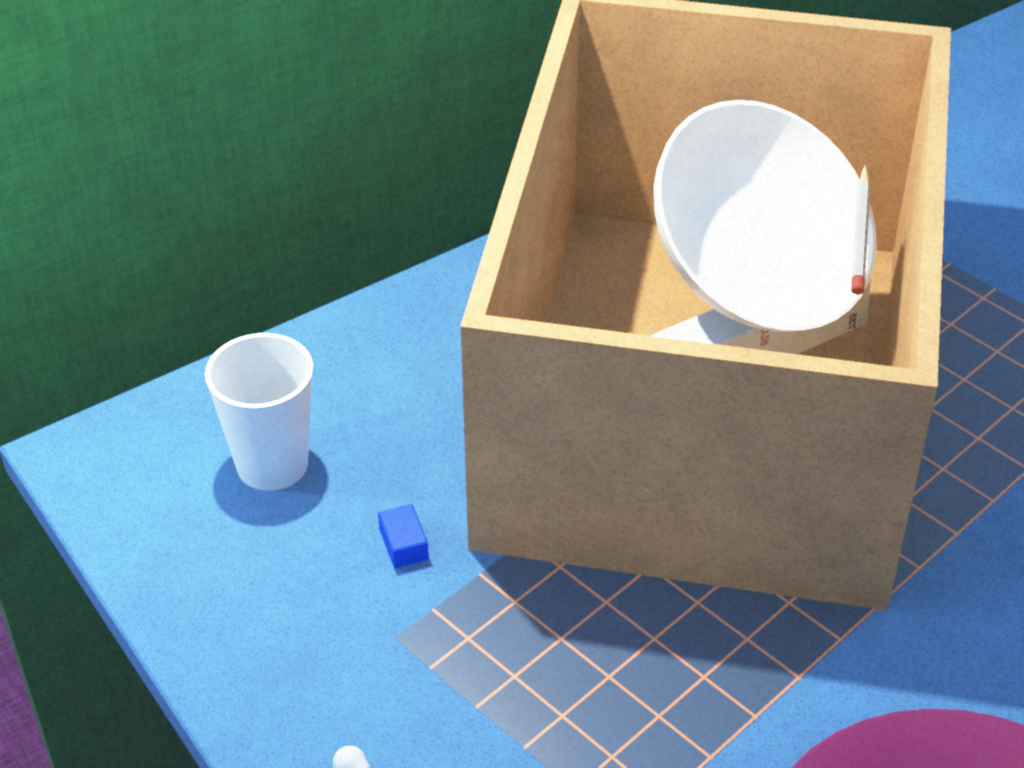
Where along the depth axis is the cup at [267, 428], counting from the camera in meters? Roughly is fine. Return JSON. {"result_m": 1.3}
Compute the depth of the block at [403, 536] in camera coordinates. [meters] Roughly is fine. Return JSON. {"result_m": 1.3}
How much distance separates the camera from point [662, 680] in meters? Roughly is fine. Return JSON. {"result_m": 1.2}
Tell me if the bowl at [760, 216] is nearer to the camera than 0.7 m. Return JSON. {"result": false}
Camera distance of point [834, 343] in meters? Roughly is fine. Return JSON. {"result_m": 1.5}
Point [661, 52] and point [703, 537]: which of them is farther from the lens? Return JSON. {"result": "point [661, 52]"}
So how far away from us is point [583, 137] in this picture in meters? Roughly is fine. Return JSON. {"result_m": 1.5}
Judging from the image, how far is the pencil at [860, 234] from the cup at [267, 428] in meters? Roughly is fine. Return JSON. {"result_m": 0.5}
